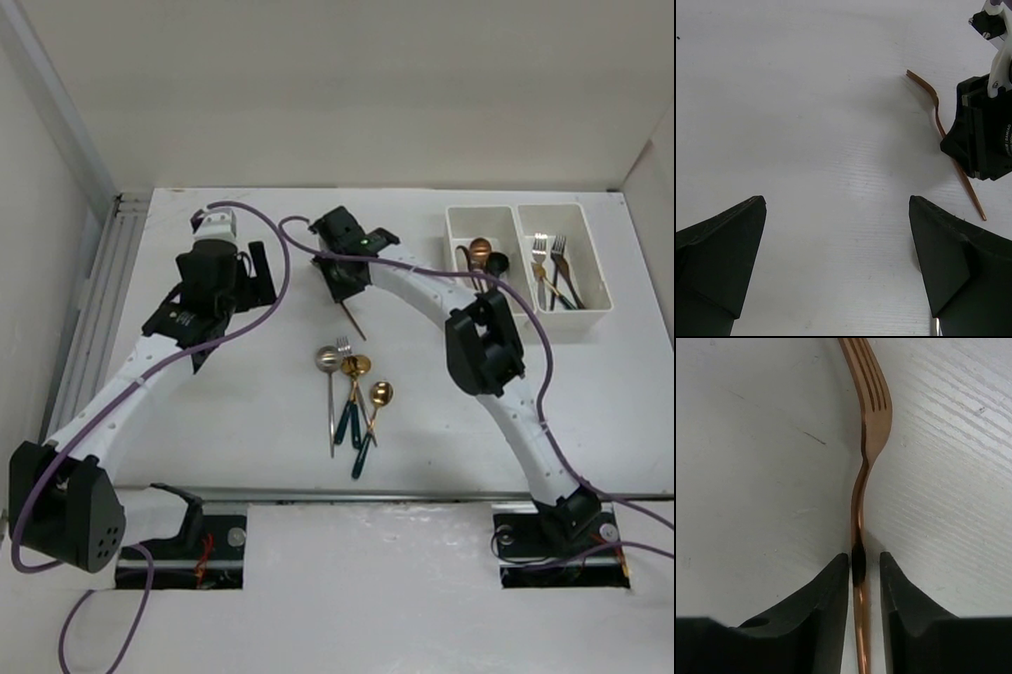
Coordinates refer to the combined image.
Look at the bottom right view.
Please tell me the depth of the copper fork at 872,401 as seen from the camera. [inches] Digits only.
4.9
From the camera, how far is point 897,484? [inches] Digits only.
5.4
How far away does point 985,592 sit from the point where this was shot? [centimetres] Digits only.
14.9
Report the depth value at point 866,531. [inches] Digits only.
5.8
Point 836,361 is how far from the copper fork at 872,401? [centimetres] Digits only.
2.0
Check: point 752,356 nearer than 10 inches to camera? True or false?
true
